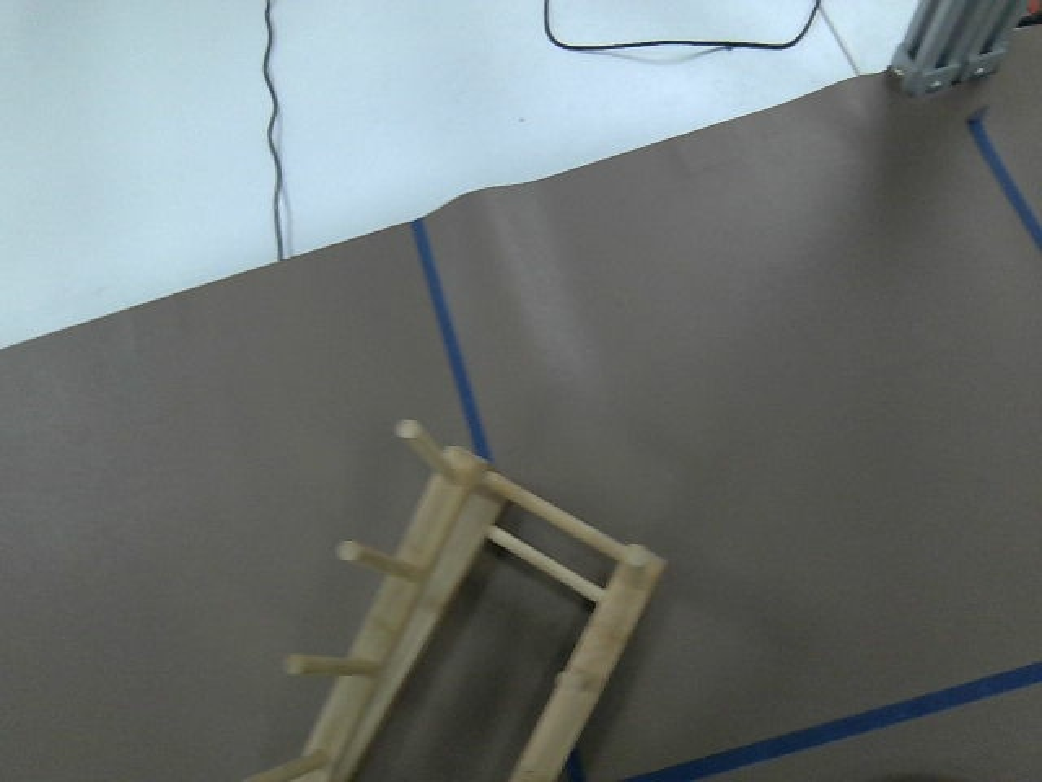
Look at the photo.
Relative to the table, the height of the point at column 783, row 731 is 0.000 m.
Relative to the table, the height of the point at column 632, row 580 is 0.068 m.
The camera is 0.478 m above the table.
